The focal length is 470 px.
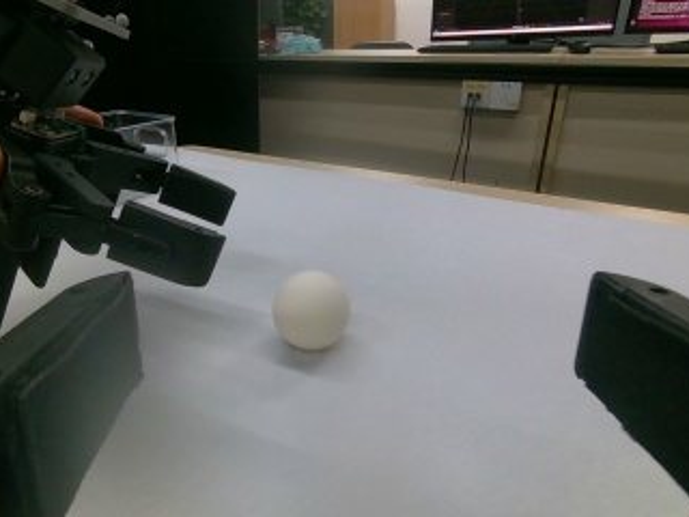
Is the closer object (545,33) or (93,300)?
(93,300)

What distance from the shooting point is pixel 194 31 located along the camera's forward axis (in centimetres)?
120.1

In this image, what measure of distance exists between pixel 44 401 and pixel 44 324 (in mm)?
13

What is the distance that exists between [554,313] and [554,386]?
67mm

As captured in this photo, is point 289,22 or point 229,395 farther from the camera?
point 289,22

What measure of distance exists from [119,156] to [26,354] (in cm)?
20.6

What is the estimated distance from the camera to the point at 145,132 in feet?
1.453

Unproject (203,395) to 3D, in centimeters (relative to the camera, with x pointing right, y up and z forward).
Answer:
(-6.6, -6.4, 21.4)

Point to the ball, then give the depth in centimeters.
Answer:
[311, 311], 22.5 centimeters

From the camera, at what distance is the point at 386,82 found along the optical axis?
1.586 m

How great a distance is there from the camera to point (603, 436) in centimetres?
19.6

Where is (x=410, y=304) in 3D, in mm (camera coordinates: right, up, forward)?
(39, -28, 286)

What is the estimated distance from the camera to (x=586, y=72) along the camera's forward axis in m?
1.332

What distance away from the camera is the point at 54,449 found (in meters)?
0.062

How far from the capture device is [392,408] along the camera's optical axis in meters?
0.209

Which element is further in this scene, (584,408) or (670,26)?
(670,26)

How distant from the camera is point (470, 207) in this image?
1.426 feet

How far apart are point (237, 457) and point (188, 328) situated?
101 mm
